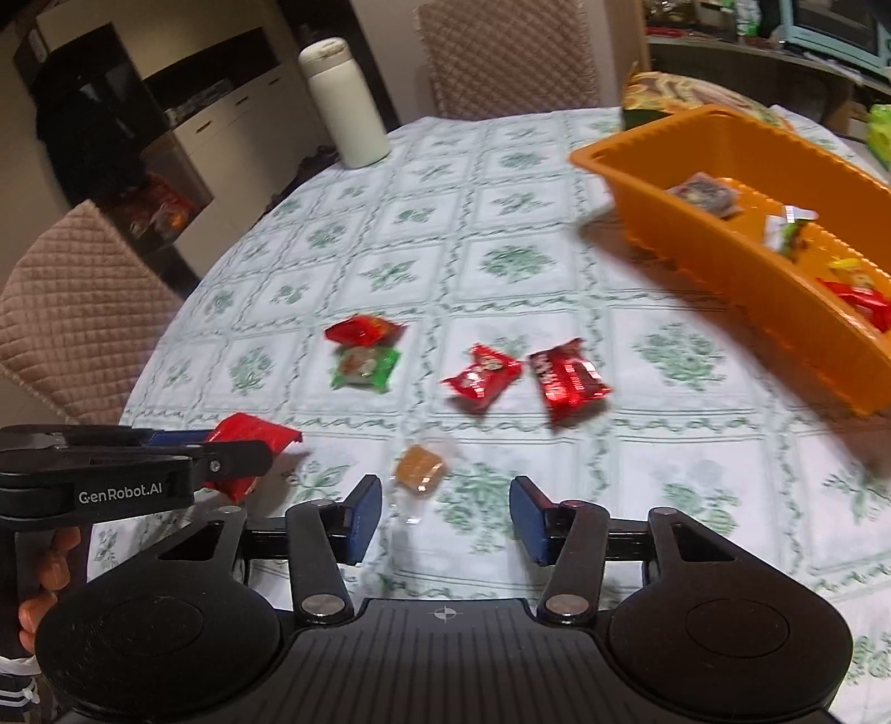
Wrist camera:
<question>Which of the orange tray and the red packet at <571, 380> is at the greater distance from the camera?</question>
<answer>The orange tray</answer>
<question>What gripper opening do I need for the red packet at <571, 380>? No need to be exact.</question>
<answer>28 millimeters</answer>
<question>dist the orange tray at <768, 164> to the white bottle at <338, 86>? No need to be exact.</question>
<answer>475 millimeters</answer>
